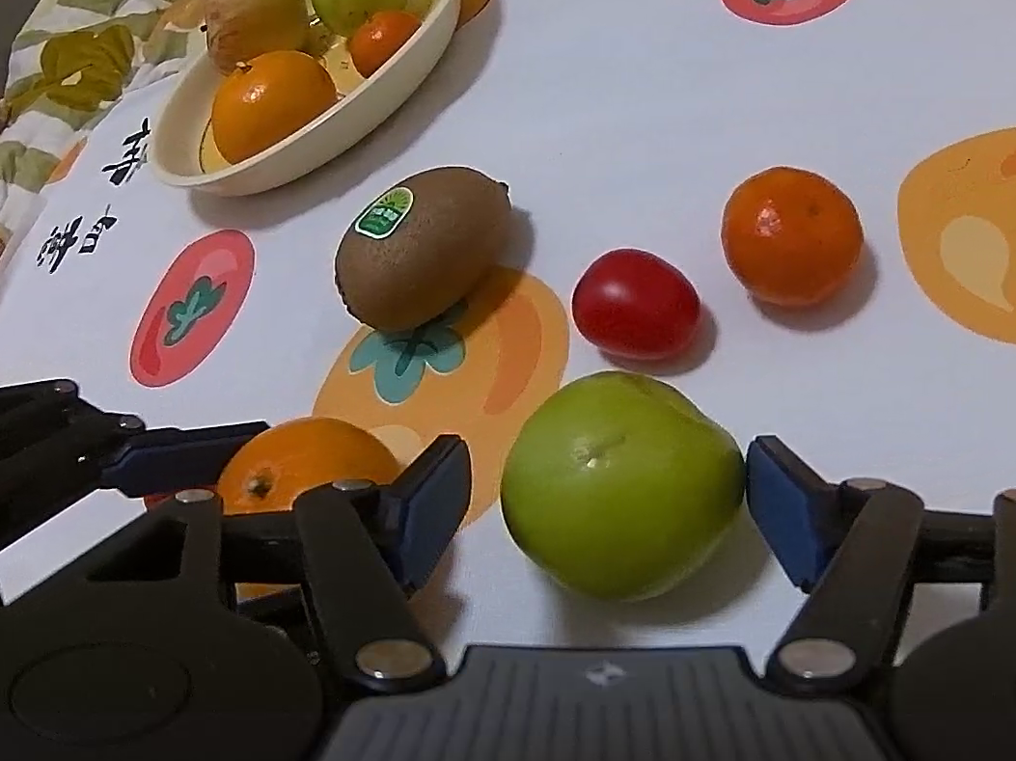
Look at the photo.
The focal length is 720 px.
the kiwi at [422, 245] physical width: 4.4 cm
the kiwi at [422, 245] measured length: 6.6 cm
depth at the cream bowl at [435, 25]: 30.0 cm
nearest to cam (the fruit-print tablecloth at [688, 71]|the red tomato at [633, 304]): The red tomato
distance from the green apple at [619, 483] to the fruit-print tablecloth at [688, 71]: 19.9 cm
more remote of the kiwi at [422, 245] and the tangerine at [791, 236]: The kiwi
